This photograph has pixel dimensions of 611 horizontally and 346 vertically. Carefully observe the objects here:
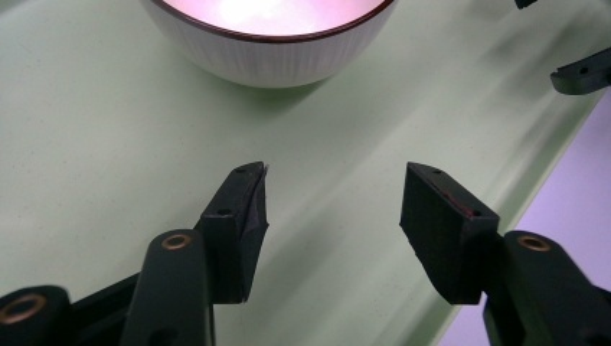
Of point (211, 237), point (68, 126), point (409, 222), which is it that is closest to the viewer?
point (211, 237)

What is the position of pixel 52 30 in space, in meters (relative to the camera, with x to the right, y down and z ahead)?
(-0.163, -0.092, 0.200)

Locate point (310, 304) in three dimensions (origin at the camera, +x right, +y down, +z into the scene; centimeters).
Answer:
(0.3, 7.6, 18.0)

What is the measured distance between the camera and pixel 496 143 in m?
0.250

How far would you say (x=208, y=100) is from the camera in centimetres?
20.8

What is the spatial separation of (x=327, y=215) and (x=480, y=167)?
131 mm

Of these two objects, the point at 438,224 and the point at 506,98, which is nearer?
the point at 438,224

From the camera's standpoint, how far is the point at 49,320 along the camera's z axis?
0.055 m

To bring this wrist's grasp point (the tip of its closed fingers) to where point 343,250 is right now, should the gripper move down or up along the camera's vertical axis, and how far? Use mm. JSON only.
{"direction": "down", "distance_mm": 41}

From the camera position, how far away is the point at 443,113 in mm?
247

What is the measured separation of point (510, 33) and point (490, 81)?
5.5 cm

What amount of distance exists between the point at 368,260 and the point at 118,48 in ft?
0.702

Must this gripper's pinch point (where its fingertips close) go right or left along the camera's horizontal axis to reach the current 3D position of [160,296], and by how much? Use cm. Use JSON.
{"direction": "left", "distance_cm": 3.6}

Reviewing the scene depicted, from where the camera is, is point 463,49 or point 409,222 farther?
point 463,49

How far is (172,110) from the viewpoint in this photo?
0.201 meters

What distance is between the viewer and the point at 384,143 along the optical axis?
22.9 cm

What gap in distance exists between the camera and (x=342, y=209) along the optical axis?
0.205 m

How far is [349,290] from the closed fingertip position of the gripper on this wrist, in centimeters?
9.9

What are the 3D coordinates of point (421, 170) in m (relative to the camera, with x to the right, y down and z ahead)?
(0.038, -0.001, 0.103)

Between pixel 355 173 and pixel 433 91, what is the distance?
0.100m

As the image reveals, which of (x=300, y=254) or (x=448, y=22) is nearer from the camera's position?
(x=300, y=254)

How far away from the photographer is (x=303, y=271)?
18.6 centimetres

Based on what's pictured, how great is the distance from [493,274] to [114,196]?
0.627 feet

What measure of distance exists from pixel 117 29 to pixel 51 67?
4.7 centimetres

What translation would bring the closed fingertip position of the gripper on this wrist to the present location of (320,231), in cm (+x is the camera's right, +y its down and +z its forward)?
(0.0, 2.9, 8.4)

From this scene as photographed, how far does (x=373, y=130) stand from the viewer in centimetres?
23.0

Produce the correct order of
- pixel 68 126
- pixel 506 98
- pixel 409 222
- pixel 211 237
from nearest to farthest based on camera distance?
pixel 211 237 → pixel 409 222 → pixel 68 126 → pixel 506 98
